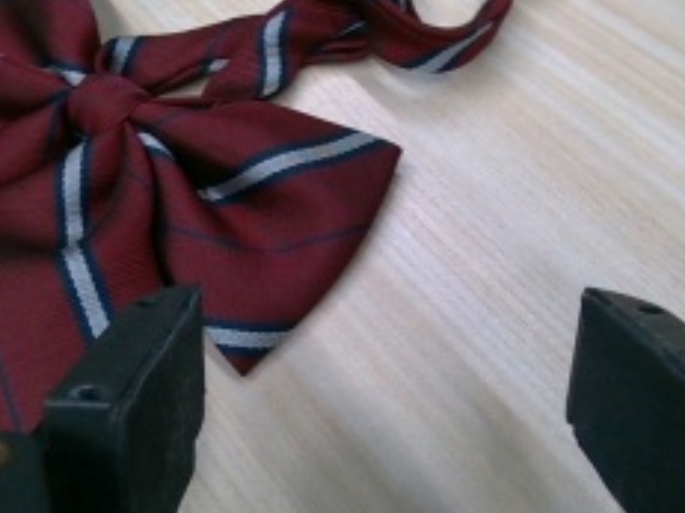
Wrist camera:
How far off is point (179, 327) from whoever took this picture?
a: 15.5 centimetres b: 8.4 centimetres c: 53.0 centimetres d: 28.7 centimetres
b

How far off is point (508, 57) from whoever took this picture?
a: 24.9 centimetres b: 38.3 centimetres c: 10.6 centimetres d: 16.3 centimetres
d

How far off is point (42, 170) from whoever took this picture?
a: 13.8 centimetres b: 29.3 centimetres c: 3.1 centimetres d: 6.5 centimetres
a

How far off is point (45, 315) from whoever took this picture?
a: 27.6 centimetres b: 5.7 centimetres c: 2.6 centimetres d: 12.6 centimetres
d

How far off is point (496, 384) from whoever took this picture?
a: 13.0 centimetres b: 22.7 centimetres c: 7.4 centimetres d: 39.7 centimetres
a

How far off is point (185, 312) from whoever took this picture?
a: 17.1 centimetres b: 8.9 centimetres c: 4.6 centimetres
b

